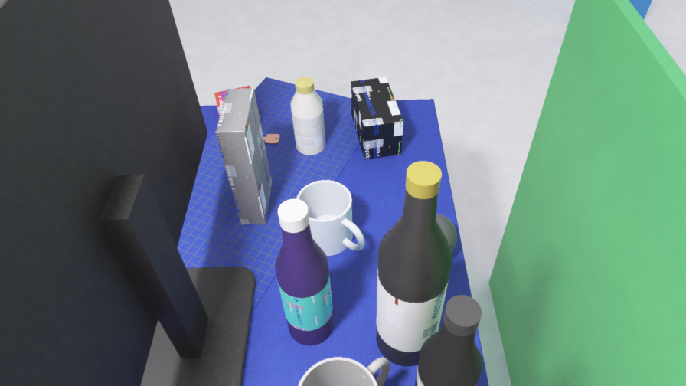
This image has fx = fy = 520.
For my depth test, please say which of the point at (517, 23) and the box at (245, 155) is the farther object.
the point at (517, 23)
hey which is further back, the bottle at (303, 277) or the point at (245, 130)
the point at (245, 130)
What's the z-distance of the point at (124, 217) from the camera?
about 45.6 centimetres
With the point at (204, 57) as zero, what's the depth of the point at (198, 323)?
about -169.3 centimetres
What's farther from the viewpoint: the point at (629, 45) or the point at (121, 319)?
the point at (629, 45)
